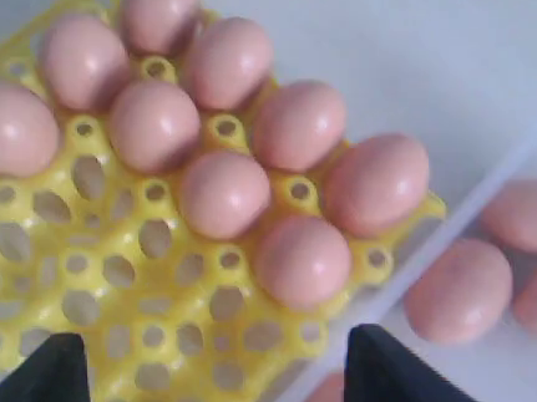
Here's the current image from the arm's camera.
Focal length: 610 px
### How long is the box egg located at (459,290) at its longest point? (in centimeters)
It comes to about 5.4cm.

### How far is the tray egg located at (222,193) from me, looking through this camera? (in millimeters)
Depth: 262mm.

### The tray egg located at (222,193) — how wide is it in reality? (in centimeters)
Looks like 3.7cm.

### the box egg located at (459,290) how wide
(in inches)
About 1.4in, judging by the image.

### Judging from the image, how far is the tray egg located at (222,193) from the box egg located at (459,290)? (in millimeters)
approx 117mm

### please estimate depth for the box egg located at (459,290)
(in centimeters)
I'd say 27.8cm.

